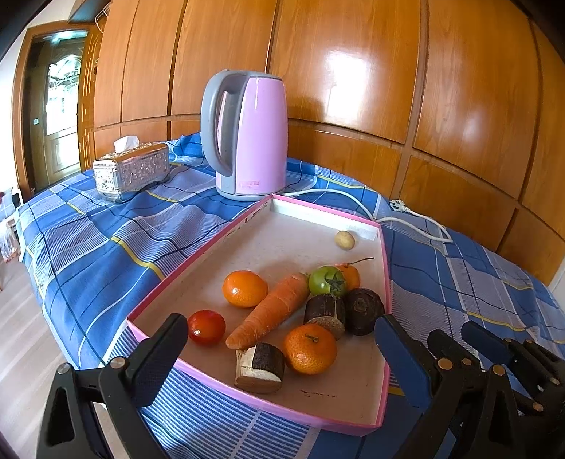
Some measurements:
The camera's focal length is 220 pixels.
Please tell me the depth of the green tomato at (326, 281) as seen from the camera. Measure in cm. 17.6 cm.
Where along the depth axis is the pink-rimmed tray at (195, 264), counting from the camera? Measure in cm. 20.7 cm.
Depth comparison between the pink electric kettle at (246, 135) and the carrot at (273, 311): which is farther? The pink electric kettle.
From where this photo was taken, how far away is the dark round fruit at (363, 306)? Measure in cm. 17.6 cm.
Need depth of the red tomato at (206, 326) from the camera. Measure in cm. 14.6 cm.
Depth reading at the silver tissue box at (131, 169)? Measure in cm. 38.3 cm.
